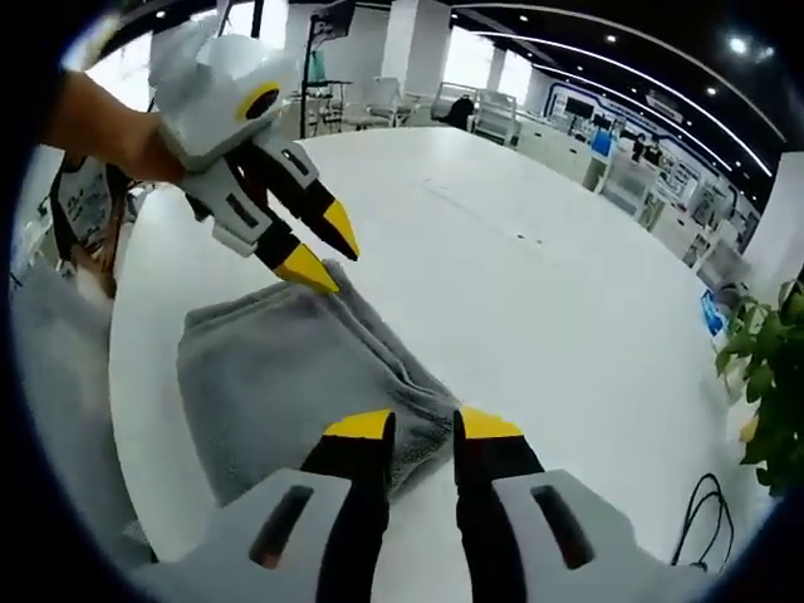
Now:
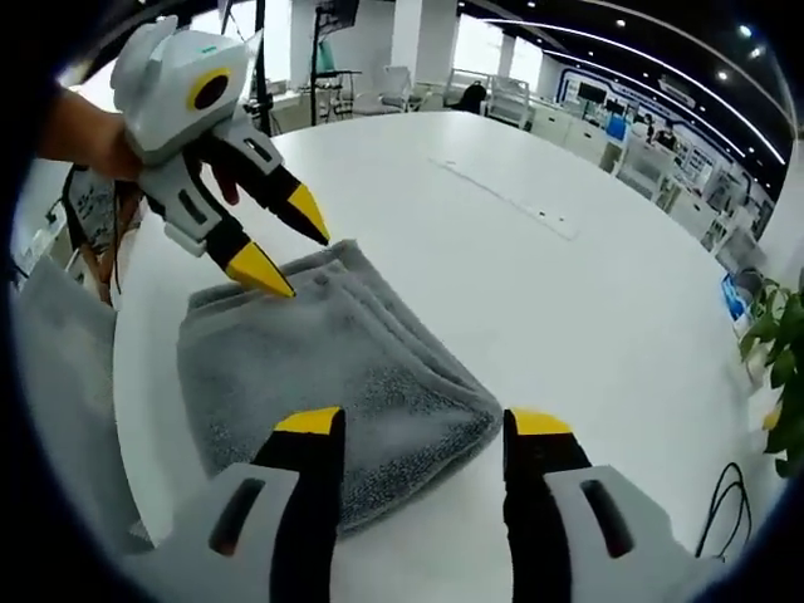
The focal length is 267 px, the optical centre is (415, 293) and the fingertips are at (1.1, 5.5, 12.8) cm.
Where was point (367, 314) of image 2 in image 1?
[347, 332]
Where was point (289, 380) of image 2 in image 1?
[286, 393]
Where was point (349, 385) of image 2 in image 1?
[338, 398]
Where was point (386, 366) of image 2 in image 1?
[363, 379]
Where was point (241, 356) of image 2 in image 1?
[241, 366]
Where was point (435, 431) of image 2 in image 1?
[405, 438]
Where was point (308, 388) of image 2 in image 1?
[299, 398]
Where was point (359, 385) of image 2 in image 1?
[342, 395]
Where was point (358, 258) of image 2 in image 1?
[342, 280]
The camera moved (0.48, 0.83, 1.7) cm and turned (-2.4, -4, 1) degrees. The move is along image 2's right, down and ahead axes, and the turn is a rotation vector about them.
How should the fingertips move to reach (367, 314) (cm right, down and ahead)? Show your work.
Same point in image 1: (347, 332)
Lens distortion: small
Corrected for the turn = (347, 332) rotated by (2.4, 4, -1) degrees = (367, 321)
Disparity in y = 321 - 314 = 7 px, too small to triangulate
Depth by eye ~ 18.6 cm
Right of the camera = (x - centre x) * depth / focal length = (367 - 415) * 18.6 / 267 = -3.3 cm
Down from the camera = (y - centre y) * depth / focal length = (314 - 293) * 18.6 / 267 = 1.5 cm
From the fingertips = (right, down, depth) - fingertips = (-3.3, 1.5, 18.6) - (1.1, 5.5, 12.8) = (-4.4, -4.0, 5.8) cm
Between the fingers? no
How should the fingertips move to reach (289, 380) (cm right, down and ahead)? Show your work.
Same point in image 1: (286, 393)
Lens distortion: too large to triangulate
Depth by eye ~ 13.8 cm
Right of the camera ~ -7.4 cm
Down from the camera ~ 5.1 cm
From the fingertips = (right, down, depth) - fingertips = (-7.4, 5.1, 13.8) - (1.1, 5.5, 12.8) = (-8.5, -0.4, 1.0) cm
Between the fingers? no
